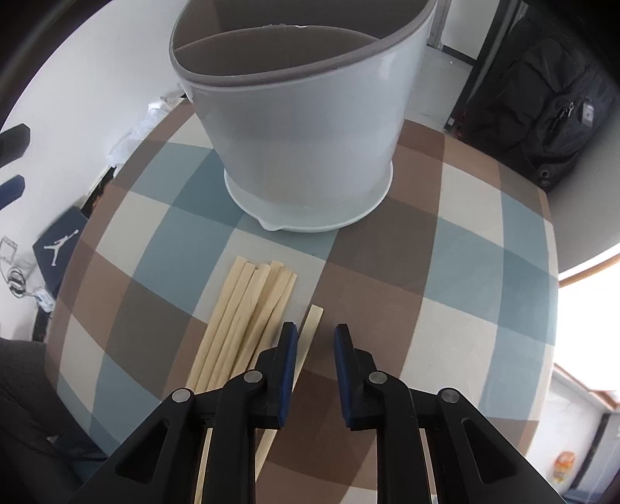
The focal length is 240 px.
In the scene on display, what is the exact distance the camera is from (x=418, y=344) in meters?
0.117

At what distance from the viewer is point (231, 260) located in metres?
0.136

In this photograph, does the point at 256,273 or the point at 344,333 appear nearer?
the point at 344,333

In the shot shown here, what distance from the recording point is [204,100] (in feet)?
0.240

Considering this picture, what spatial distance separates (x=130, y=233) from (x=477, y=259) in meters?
0.253

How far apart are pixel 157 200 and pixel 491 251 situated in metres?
0.252

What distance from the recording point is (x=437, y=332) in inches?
4.68

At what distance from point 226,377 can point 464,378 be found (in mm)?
133

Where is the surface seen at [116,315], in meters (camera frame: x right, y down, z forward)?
(-0.139, 0.032, 0.122)

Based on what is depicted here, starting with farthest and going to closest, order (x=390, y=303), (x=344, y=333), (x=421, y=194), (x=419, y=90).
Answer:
(x=419, y=90) → (x=421, y=194) → (x=390, y=303) → (x=344, y=333)

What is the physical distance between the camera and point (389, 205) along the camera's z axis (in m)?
0.148

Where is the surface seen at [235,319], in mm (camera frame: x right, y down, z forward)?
(-43, 27, 124)

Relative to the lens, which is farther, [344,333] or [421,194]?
[421,194]

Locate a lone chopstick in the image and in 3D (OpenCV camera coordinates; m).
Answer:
[309, 326], at (-0.003, 0.030, 0.124)

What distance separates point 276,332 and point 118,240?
147 millimetres

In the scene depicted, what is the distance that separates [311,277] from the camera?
133 mm

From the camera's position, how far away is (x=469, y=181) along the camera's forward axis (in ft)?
0.508

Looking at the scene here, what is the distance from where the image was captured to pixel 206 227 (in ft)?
0.469
